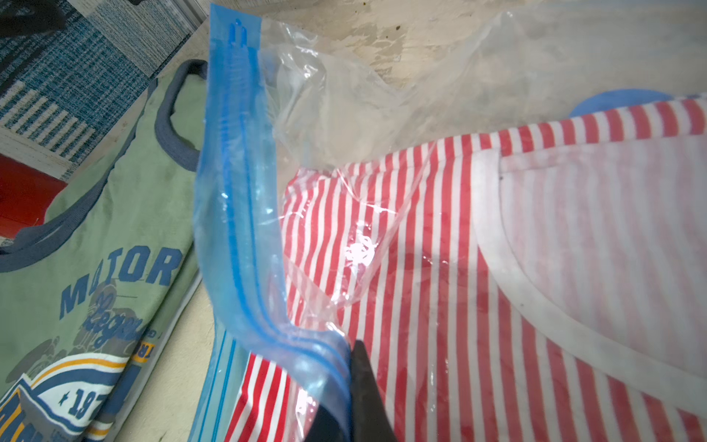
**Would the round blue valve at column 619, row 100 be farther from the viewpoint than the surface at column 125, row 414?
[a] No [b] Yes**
[a] No

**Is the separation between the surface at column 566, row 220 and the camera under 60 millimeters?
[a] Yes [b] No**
[b] No

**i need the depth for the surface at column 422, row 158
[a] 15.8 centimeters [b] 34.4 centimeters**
[a] 15.8 centimeters

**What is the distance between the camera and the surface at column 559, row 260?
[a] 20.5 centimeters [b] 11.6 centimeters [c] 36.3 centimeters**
[b] 11.6 centimeters

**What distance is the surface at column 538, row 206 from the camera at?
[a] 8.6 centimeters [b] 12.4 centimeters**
[b] 12.4 centimeters

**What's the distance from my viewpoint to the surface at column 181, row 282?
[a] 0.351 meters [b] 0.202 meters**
[b] 0.202 meters

